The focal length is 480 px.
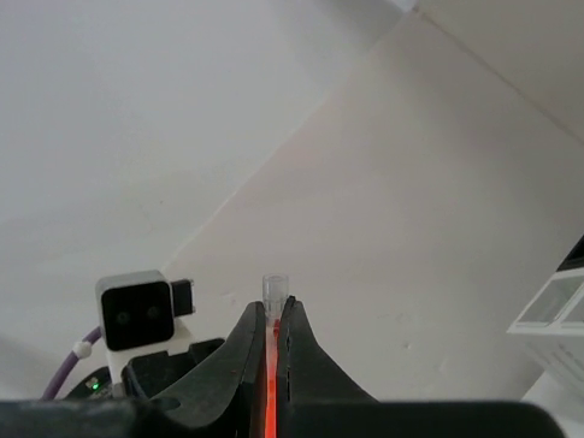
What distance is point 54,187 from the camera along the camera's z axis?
0.804 meters

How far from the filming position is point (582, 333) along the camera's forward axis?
1.456 feet

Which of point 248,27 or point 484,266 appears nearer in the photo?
point 484,266

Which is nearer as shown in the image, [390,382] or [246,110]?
[390,382]

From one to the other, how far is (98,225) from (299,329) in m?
0.755

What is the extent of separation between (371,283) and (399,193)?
158 mm

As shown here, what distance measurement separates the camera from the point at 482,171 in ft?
2.633

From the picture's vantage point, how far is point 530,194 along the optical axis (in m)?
0.793

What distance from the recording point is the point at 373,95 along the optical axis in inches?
32.81

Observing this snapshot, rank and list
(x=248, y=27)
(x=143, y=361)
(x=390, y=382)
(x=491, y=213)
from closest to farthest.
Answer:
(x=143, y=361)
(x=390, y=382)
(x=491, y=213)
(x=248, y=27)

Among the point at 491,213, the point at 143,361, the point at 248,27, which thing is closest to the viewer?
the point at 143,361

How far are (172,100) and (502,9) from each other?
54.3 cm

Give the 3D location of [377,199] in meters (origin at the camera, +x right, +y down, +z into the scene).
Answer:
(0.142, -0.032, 0.795)

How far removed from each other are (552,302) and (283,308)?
556mm

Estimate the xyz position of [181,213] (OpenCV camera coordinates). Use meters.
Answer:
(-0.185, -0.008, 0.800)

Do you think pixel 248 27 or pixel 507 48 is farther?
pixel 248 27

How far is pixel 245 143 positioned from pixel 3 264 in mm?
448

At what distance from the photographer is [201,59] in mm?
846

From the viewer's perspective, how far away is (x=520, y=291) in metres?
0.760

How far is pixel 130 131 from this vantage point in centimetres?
82.2

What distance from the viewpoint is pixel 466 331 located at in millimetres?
750

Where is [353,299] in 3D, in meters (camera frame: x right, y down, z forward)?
(0.099, 0.130, 0.763)

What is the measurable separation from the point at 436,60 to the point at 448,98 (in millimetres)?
72
